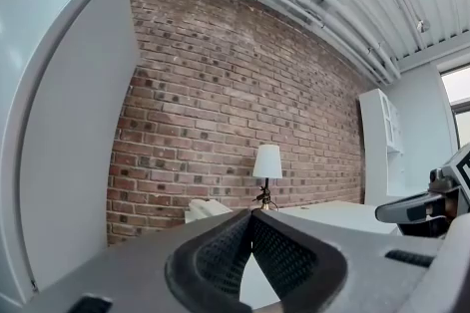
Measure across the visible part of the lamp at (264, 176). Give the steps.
Actual size ~ 13.8 cm
Edges: (254, 176), (281, 176)
Size in the image = 281 - 254 = 27 px
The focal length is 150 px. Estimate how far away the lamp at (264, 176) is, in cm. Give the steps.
Distance = focal length * actual size / size in the image = 150 * 13.8 / 27 = 76.7 cm
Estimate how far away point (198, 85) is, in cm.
80.4
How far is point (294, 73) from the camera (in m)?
1.156
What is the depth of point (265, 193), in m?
0.762
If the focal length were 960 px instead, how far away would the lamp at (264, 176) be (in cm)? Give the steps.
Distance = focal length * actual size / size in the image = 960 * 13.8 / 27 = 490.7 cm
